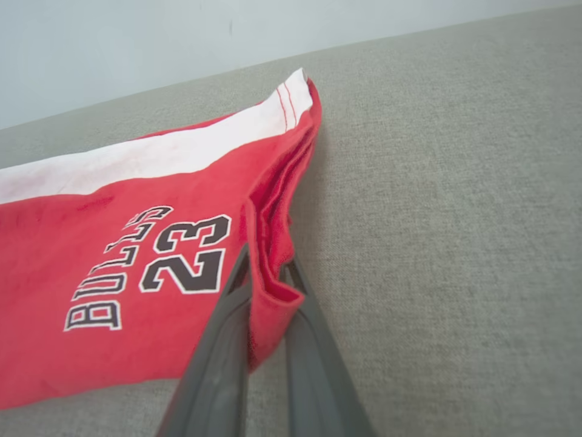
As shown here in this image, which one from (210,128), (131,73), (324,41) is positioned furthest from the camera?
(131,73)

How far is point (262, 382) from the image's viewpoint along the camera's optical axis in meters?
0.109

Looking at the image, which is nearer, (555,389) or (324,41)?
(555,389)

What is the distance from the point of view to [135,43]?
46.3 centimetres

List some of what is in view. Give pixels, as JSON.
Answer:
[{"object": "shorts", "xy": [41, 254]}]

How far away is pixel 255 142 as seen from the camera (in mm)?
180

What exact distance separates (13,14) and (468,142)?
0.660 meters

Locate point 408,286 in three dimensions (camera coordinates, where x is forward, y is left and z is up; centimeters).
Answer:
(11.9, -4.7, -2.7)

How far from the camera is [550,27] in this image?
0.231 m

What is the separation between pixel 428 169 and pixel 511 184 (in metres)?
0.036

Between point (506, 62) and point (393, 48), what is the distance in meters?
0.093

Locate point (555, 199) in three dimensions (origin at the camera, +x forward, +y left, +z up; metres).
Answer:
(0.129, -0.113, 0.008)

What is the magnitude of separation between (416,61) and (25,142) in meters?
0.422

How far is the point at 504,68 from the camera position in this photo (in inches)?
7.96

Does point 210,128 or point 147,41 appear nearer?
point 210,128

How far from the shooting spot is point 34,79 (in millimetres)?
515

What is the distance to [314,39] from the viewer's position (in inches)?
17.38

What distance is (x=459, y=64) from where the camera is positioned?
21.8 cm
